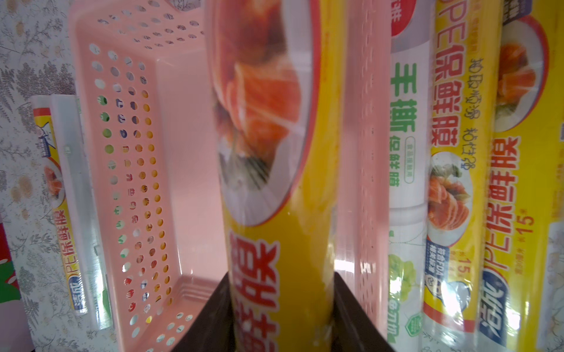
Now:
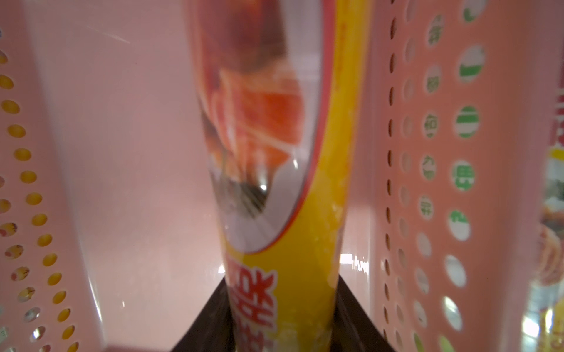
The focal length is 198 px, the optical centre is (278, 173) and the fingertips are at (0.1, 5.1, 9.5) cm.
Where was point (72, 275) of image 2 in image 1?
[166, 210]
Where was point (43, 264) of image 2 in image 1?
[154, 200]
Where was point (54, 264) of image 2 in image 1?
[159, 201]
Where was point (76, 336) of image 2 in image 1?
[167, 259]
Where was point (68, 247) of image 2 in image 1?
[165, 193]
